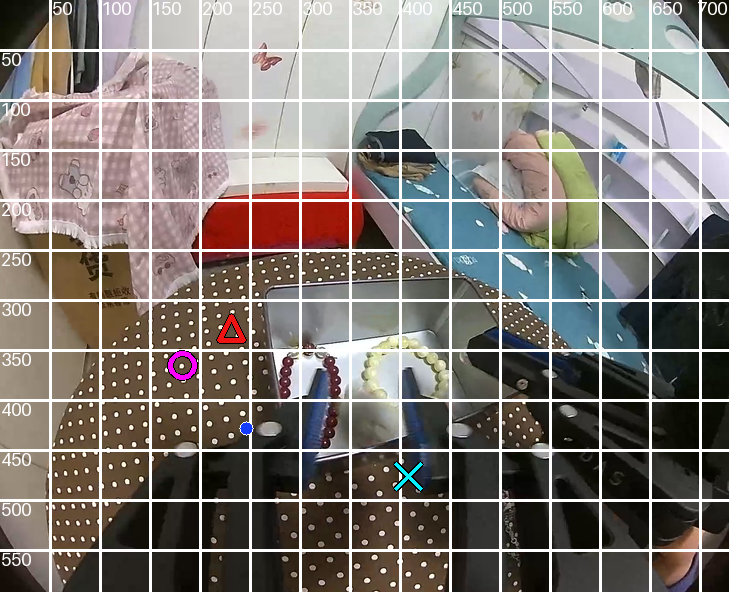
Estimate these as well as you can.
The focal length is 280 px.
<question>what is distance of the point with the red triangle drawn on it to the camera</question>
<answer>20.1cm</answer>
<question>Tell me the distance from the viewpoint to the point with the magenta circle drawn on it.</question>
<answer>16.8cm</answer>
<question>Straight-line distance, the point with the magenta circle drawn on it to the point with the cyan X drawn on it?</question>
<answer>17.5cm</answer>
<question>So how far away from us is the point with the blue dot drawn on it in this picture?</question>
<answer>15.4cm</answer>
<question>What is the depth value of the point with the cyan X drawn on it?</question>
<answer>15.7cm</answer>
